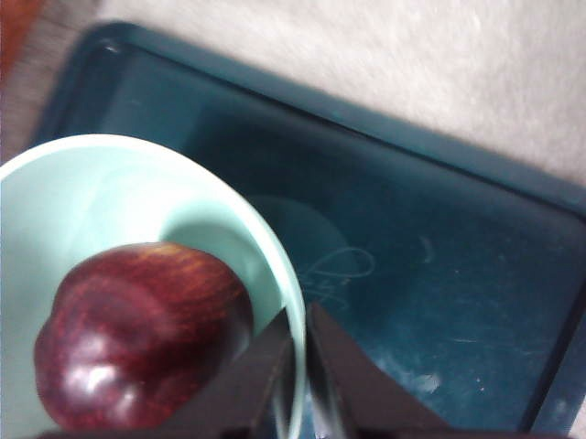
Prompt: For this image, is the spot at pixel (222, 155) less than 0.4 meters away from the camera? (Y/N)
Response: Y

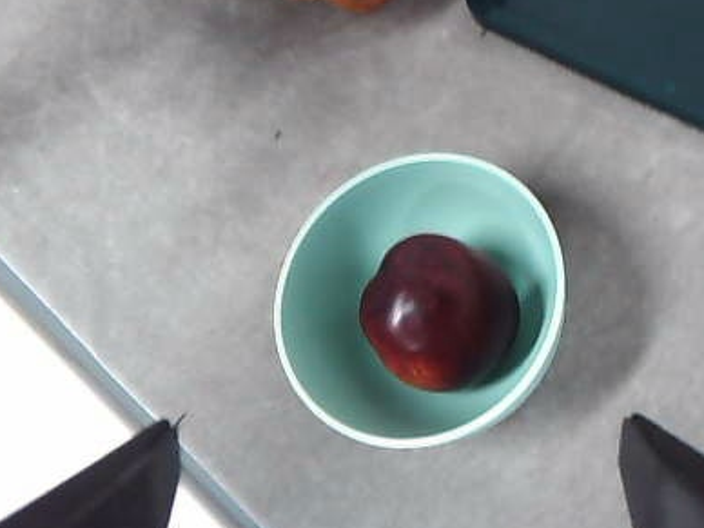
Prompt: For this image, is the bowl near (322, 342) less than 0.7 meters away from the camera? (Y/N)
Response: Y

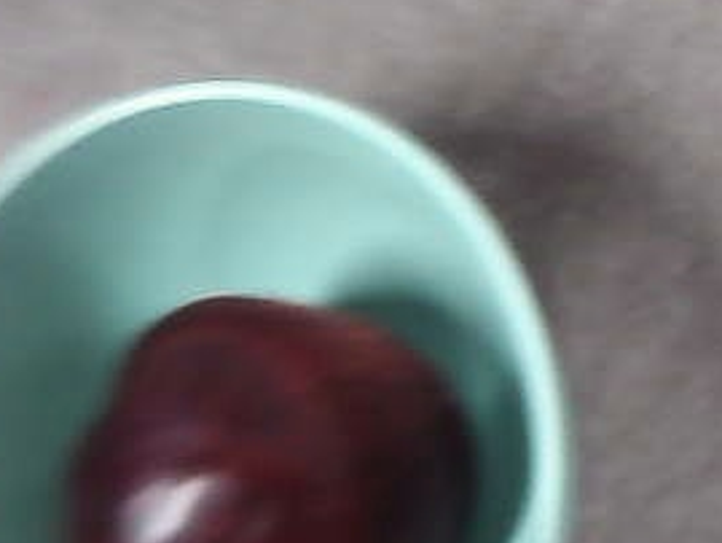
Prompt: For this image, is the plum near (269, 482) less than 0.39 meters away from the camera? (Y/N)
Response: Y

